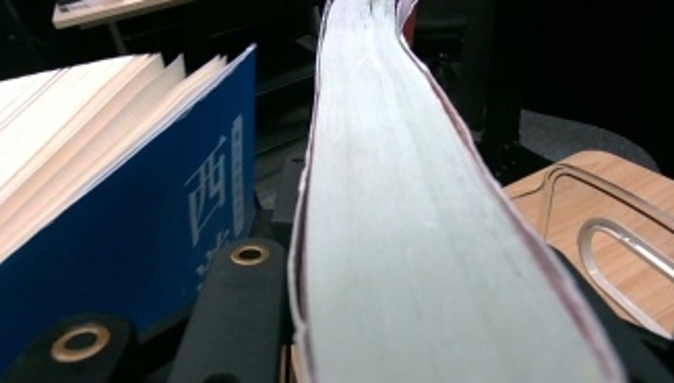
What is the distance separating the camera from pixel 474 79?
1.378 m

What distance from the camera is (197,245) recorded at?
128mm

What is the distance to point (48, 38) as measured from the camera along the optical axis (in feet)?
4.340

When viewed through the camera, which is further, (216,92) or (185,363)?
(216,92)

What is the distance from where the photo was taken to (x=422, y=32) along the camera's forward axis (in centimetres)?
168.7

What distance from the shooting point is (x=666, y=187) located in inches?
16.34

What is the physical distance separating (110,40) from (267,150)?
27.53 inches

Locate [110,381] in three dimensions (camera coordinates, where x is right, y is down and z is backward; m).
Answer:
(-0.028, 0.023, -0.054)

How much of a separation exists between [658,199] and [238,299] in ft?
1.492

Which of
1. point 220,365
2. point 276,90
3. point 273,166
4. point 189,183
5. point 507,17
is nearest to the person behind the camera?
point 220,365

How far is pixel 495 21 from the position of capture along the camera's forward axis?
1218 millimetres

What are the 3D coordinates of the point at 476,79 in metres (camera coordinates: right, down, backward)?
(0.423, -0.338, -1.367)

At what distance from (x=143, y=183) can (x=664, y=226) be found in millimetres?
195

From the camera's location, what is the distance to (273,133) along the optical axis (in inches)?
79.43

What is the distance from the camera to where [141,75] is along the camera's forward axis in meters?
0.132

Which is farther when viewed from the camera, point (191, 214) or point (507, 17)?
point (507, 17)

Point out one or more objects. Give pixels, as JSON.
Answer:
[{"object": "upright red-edged book", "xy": [435, 261]}]

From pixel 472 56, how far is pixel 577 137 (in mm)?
400
